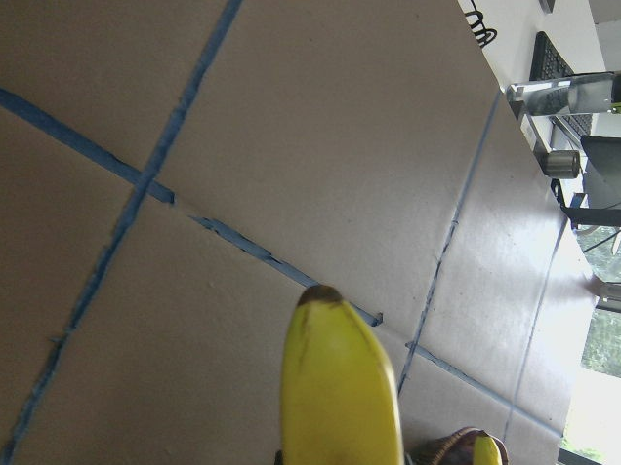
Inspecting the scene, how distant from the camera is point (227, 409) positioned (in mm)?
372

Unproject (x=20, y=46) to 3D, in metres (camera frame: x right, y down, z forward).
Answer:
(-0.158, -0.102, 0.248)

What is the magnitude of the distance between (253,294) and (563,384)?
988 millimetres

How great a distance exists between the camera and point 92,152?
0.28 m

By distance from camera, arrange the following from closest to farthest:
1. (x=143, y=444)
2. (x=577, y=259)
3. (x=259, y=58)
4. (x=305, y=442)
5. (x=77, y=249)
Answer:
(x=305, y=442)
(x=77, y=249)
(x=143, y=444)
(x=259, y=58)
(x=577, y=259)

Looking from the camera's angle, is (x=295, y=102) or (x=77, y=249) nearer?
(x=77, y=249)

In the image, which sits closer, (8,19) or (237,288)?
(8,19)

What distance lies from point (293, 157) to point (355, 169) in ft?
0.28

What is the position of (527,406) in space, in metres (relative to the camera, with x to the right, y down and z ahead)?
(0.431, 0.347, 0.896)

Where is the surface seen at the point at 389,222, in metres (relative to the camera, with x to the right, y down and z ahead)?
(0.088, -0.011, 0.506)

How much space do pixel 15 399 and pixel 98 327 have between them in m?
0.06

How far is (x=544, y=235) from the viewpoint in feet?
2.85

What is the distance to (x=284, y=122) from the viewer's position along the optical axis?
15.18 inches

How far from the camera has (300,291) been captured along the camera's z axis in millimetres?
418

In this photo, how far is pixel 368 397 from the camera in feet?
0.44

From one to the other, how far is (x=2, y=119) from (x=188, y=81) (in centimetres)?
12.0

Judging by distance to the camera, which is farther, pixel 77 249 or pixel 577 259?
pixel 577 259

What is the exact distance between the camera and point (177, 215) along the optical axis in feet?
1.06

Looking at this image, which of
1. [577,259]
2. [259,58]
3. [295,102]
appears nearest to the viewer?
[259,58]

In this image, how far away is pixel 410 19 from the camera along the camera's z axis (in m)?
0.50

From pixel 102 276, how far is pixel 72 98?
4.32 inches

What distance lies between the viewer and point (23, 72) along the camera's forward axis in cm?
25.0

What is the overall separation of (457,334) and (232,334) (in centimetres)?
39.7
